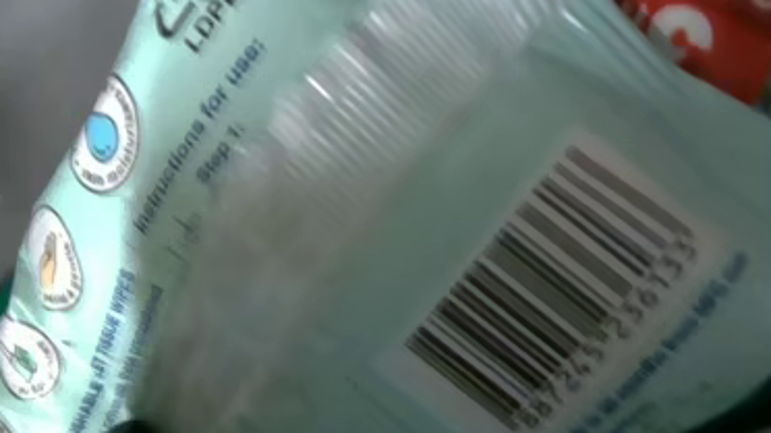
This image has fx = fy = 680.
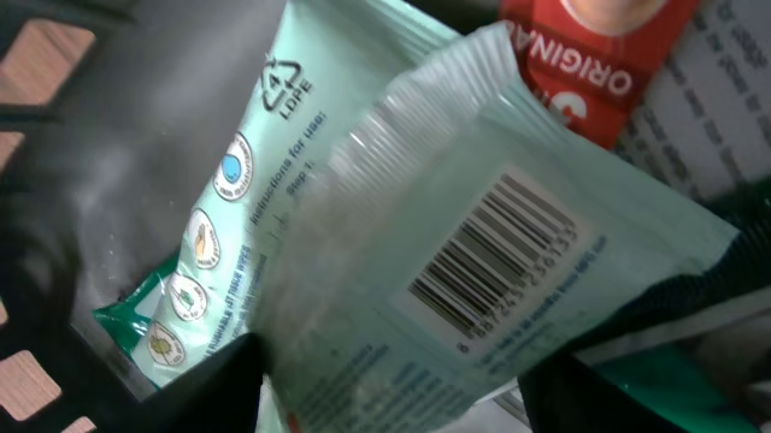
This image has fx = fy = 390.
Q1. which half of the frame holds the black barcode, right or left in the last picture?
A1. Right

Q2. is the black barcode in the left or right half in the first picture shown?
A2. Right

